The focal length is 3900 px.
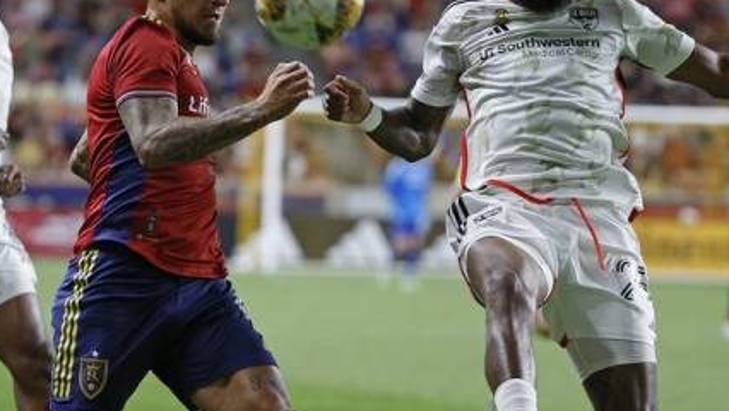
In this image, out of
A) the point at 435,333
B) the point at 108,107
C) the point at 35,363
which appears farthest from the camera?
the point at 435,333

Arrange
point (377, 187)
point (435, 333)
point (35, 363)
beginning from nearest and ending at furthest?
point (35, 363), point (435, 333), point (377, 187)

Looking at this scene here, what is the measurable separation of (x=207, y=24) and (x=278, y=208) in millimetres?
52001

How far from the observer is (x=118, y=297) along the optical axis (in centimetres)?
1235

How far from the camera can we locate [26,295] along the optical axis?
16.2 m

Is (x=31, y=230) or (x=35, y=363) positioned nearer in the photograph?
(x=35, y=363)

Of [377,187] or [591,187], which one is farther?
[377,187]

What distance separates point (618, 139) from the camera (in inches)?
553

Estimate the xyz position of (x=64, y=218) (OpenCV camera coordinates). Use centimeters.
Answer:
(-524, 22, 6796)

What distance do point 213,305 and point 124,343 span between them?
359mm

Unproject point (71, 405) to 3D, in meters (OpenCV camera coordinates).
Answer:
(-0.93, 0.63, 12.28)

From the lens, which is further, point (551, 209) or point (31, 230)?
point (31, 230)

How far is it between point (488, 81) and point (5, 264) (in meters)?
2.89

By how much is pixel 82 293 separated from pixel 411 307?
124 ft

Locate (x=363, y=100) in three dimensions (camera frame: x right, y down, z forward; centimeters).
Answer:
(0, -36, 1348)

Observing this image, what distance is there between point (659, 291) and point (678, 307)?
7392 millimetres

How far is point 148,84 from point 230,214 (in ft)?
182

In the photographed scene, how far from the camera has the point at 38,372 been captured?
15.9 metres

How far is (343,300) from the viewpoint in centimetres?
5203

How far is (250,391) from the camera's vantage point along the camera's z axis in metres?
12.2

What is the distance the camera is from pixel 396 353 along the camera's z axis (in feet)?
122

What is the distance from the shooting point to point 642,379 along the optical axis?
13028 millimetres

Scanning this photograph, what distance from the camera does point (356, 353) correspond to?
121ft
